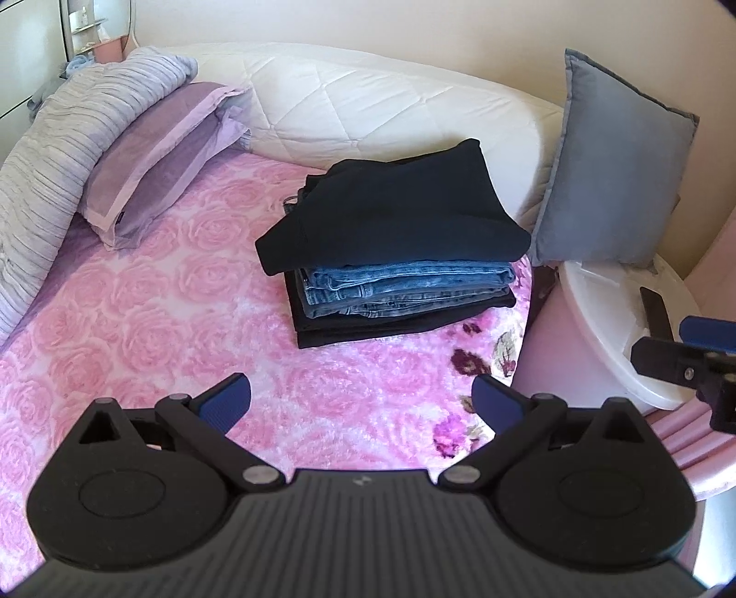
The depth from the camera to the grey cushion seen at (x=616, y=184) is 532 millimeters.
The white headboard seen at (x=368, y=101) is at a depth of 645 millimeters.
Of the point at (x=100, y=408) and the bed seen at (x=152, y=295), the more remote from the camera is the bed seen at (x=152, y=295).
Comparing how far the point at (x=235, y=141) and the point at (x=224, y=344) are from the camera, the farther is the point at (x=235, y=141).
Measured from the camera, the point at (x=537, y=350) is 750 millimeters away.
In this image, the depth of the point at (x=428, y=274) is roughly 468 millimeters.
